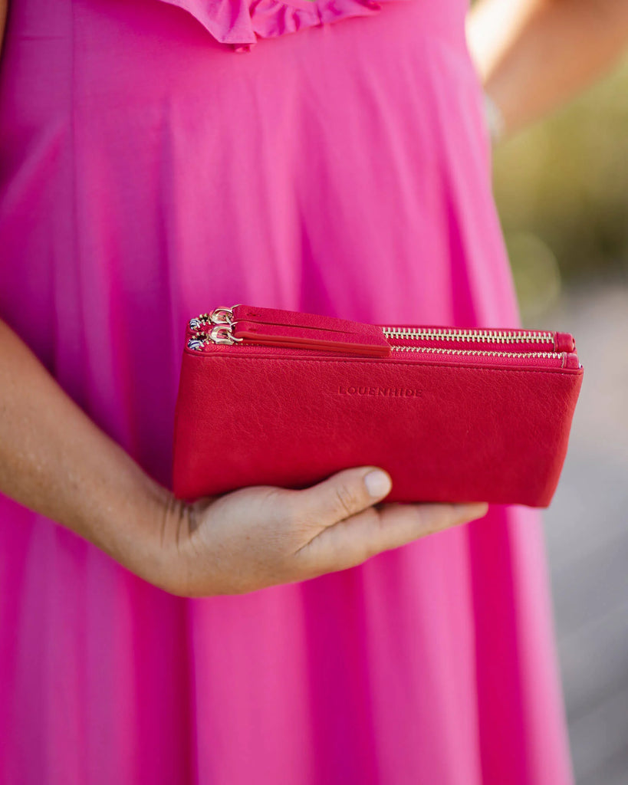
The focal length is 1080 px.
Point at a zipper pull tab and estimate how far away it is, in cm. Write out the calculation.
Location: (310, 338)
Opposite edges: (231, 330), (389, 346)
Span in the image = √((389 − 231)² + (346 − 330)²) = 159 px
True span ≈ 7.7 cm
Distance = focal length × true span ÷ span in the image = 1080 × 7.7 ÷ 159 = 52.3 cm
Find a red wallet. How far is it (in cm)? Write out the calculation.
Location: (373, 405)
Opposite edges: (179, 396), (571, 415)
Span in the image = √((571 − 179)² + (415 − 396)²) = 392 px
True span ≈ 19.8 cm
Distance = focal length × true span ÷ span in the image = 1080 × 19.8 ÷ 392 = 54.6 cm
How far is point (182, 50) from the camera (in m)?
0.542
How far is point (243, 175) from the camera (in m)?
0.560
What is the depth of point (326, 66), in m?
0.560
